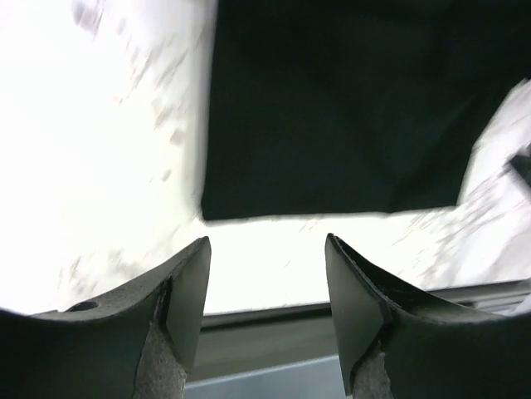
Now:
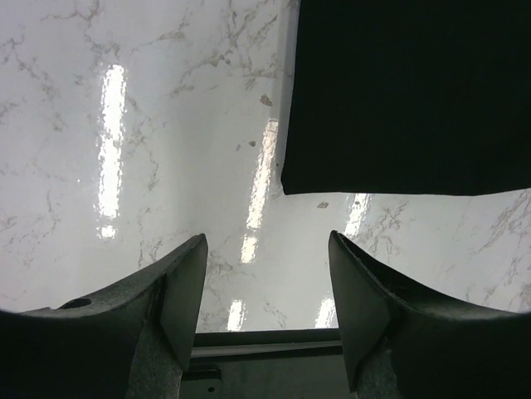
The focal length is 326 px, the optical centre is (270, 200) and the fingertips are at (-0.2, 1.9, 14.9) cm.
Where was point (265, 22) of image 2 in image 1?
[169, 66]
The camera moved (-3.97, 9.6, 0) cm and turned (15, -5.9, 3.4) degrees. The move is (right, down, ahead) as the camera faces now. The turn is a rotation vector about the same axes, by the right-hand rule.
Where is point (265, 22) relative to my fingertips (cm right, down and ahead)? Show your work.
Match in image 1: (169, 66)
Lens distortion: small
With the camera's turn undone = (169, 66) rotated by (-15, 5.9, -3.4) degrees = (206, 165)
Disparity in y = 165 - 22 = 143 px
Pixels from centre = 165 - 200 = -35 px
Depth = (focal length * move down - pixels from centre * move ahead) / disparity = (326 * 9.6 - (-35) * 0) / 143 = (3129.6 - 0) / 143 = 3129.6 / 143 = 21.9 cm
Right of the camera = (x - centre x) * depth / focal length = (265 - 270) * 21.9 / 326 = -0.3 cm
Down from the camera = (y - centre y) * depth / focal length = (22 - 200) * 21.9 / 326 = -12.0 cm
From the fingertips = (right, down, depth) - fingertips = (-0.3, -12.0, 21.9) - (-0.2, 1.9, 14.9) = (-0.1, -13.9, 7.0) cm
Would closing now pinch that exact spot? no
